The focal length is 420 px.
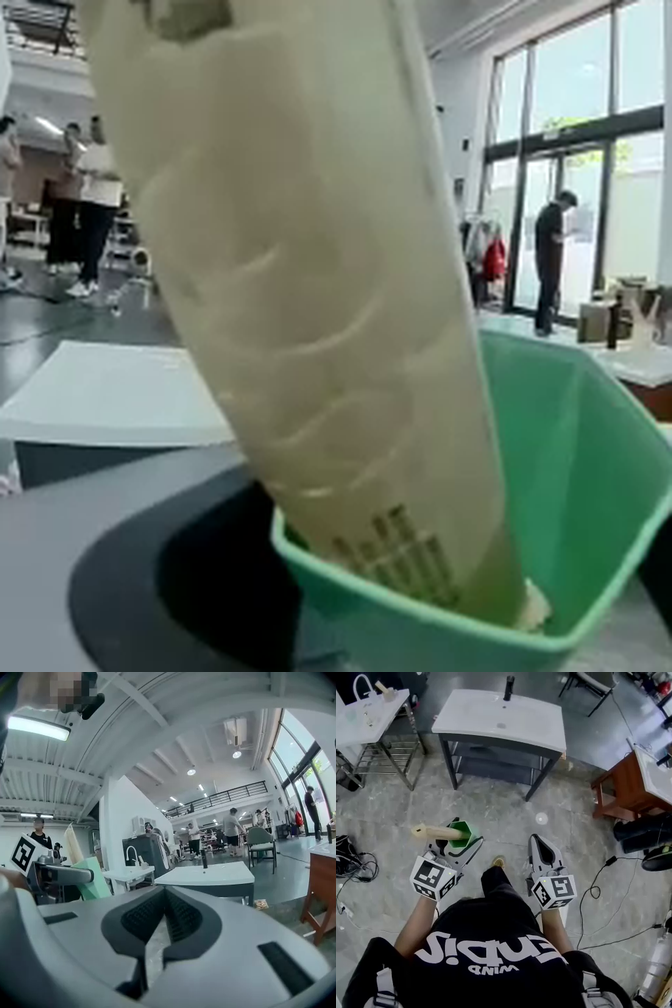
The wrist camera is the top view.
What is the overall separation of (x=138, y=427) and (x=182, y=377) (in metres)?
0.26

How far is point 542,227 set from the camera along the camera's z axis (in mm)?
4220

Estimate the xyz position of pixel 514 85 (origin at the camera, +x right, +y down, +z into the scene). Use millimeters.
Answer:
(2595, -3851, 5284)

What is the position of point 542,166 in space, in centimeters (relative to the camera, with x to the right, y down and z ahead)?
(275.9, -229.2, 493.7)

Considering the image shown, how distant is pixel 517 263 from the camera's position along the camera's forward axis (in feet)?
18.09

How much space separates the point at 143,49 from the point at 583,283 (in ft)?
17.77

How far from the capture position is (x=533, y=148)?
16.411 feet

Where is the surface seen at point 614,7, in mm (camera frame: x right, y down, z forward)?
(3321, -4125, 3421)

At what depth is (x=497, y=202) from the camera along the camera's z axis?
225.61 inches

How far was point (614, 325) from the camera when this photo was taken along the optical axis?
53.57 inches

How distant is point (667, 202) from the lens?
303.0 centimetres

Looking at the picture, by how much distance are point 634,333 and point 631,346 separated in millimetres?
59

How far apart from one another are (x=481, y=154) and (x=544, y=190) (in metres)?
1.38

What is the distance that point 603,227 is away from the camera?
4.16m

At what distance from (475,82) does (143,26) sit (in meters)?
7.26

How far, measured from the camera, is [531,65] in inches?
194.44

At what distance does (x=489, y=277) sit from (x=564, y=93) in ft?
9.34

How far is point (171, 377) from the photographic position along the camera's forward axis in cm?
84.2
